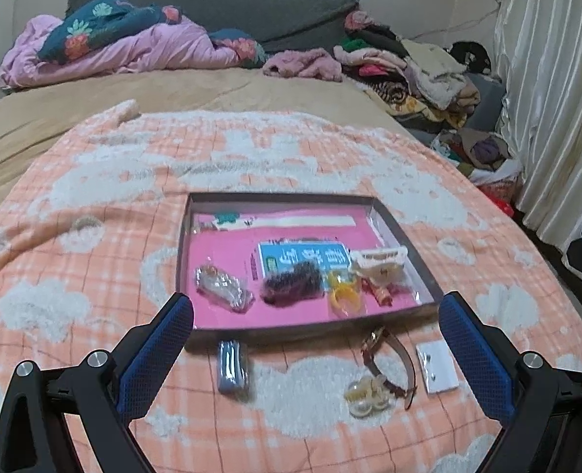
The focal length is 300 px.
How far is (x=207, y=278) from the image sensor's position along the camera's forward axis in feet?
1.051

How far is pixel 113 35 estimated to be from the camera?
100.9 centimetres

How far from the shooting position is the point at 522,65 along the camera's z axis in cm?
123.5

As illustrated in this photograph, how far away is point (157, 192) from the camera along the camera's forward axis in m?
0.451

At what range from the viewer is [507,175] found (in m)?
1.281

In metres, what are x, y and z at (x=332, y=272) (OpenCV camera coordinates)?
(0.051, 0.045, 0.368)

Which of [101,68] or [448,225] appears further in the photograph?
[101,68]

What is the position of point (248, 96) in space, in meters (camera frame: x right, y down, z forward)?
(-0.160, -0.498, 0.987)

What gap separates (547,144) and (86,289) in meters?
1.947

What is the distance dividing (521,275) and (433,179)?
33.0 cm

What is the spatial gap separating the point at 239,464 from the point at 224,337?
0.403 ft

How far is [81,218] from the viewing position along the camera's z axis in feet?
1.168

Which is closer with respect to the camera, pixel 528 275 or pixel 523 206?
pixel 528 275

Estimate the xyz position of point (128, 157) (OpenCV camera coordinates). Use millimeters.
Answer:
(-330, -151, 528)

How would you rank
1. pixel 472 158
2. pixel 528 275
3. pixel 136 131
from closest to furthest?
pixel 528 275, pixel 136 131, pixel 472 158

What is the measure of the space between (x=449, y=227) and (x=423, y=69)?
4.962 ft

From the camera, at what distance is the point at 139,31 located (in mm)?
1102

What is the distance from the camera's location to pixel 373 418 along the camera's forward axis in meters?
0.249

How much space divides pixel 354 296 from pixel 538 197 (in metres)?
1.635

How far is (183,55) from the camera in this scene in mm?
1199

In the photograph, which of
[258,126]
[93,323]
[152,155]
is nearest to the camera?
[93,323]

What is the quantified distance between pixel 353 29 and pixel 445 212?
172.8 cm

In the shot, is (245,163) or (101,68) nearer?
(245,163)
